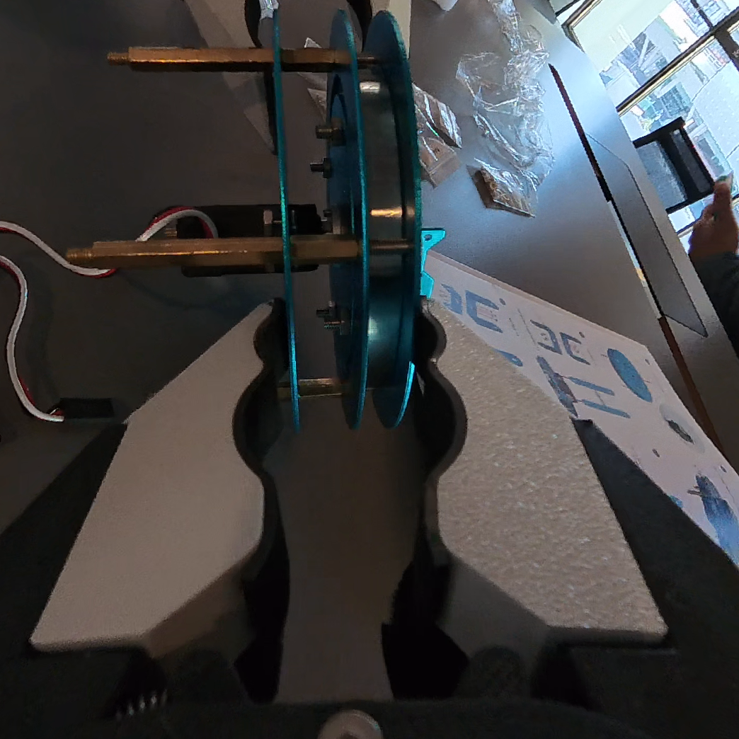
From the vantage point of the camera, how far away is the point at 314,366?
0.232 m

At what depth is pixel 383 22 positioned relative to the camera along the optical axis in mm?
131

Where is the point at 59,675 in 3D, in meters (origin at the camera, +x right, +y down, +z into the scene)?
(-0.032, 0.032, 0.060)

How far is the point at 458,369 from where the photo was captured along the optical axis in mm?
107

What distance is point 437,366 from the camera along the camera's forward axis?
0.109 m

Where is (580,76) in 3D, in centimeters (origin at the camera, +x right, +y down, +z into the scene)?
(29.1, -40.6, 77.6)

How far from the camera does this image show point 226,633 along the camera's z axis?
7.1 centimetres

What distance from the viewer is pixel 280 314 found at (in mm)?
126

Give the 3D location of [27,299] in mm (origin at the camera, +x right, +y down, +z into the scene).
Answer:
(-104, -22, 172)

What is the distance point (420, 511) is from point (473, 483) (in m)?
0.157

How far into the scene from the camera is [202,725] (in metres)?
0.053

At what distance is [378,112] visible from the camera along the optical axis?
0.403 ft

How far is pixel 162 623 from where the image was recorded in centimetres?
6.5
